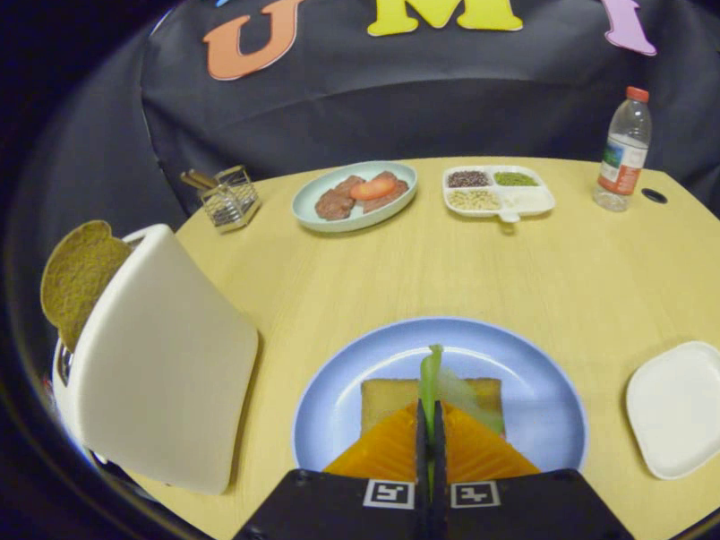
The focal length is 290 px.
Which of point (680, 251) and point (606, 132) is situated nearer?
point (680, 251)

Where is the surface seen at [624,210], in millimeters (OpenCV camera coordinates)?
(393, -115, 294)

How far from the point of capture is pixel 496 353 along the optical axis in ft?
0.639

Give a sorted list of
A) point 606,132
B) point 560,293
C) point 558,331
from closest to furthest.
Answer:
1. point 558,331
2. point 560,293
3. point 606,132

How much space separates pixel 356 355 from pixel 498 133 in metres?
0.659

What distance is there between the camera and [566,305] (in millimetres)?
221

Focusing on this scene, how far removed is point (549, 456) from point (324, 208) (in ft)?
1.465

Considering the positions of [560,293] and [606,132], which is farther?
[606,132]

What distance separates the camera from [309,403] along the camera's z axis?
0.191 meters

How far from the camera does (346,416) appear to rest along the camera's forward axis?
0.631ft

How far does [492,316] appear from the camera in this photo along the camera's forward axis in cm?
23.8

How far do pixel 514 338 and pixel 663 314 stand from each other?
191mm

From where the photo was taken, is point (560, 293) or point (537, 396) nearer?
point (537, 396)

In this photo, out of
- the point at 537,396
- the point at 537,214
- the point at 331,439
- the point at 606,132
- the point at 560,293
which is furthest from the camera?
the point at 606,132

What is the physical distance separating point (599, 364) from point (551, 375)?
0.064 meters

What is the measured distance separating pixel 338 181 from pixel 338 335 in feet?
1.169

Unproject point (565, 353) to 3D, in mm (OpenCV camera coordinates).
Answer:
(166, 81, 185)

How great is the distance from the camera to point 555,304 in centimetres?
22.6

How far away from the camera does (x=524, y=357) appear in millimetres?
177

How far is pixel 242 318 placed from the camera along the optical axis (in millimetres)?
241

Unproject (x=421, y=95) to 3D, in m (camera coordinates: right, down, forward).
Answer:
(0.105, -0.467, 0.543)

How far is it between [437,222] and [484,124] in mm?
415

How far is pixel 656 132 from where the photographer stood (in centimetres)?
36.2
